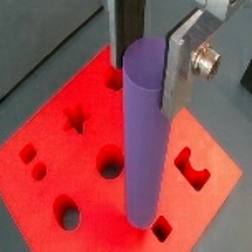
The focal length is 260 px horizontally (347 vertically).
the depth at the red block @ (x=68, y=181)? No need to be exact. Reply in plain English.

Looks like 32 cm.

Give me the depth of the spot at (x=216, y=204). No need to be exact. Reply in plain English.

Close to 30 cm.

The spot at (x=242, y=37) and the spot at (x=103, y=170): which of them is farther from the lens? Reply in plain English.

The spot at (x=242, y=37) lies farther out.

